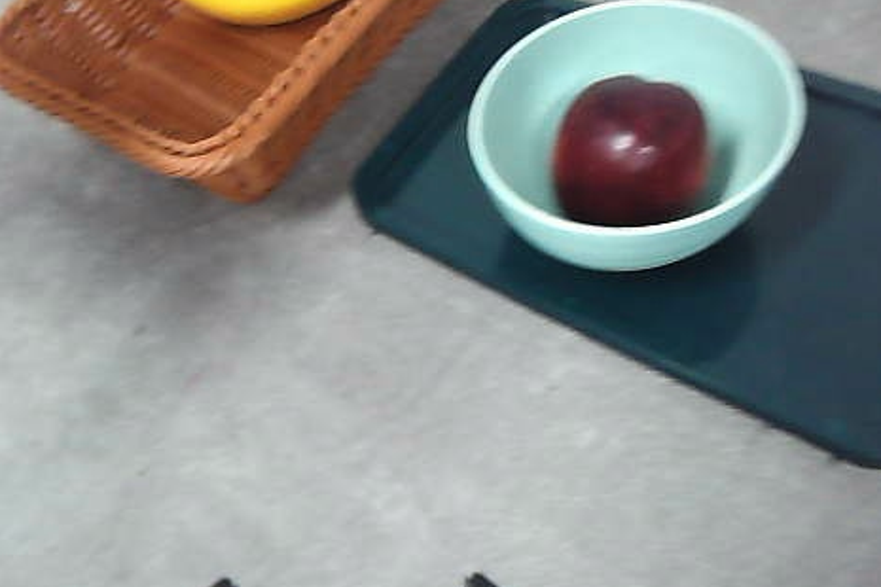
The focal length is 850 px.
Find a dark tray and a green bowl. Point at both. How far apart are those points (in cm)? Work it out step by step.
Dark tray: pixel (787, 347), depth ≈ 33.0 cm
Green bowl: pixel (525, 124), depth ≈ 37.0 cm
Difference in the image plane ≈ 13.5 cm
Depth difference = 37.0 − 33.0 = 4.0 cm
Total distance = √(difference in the image plane² + depth difference²) = √(13.5² + 4.0²) = 14.1 cm
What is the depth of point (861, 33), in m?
0.39
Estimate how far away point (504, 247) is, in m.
0.38
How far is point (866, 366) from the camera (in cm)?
31.8
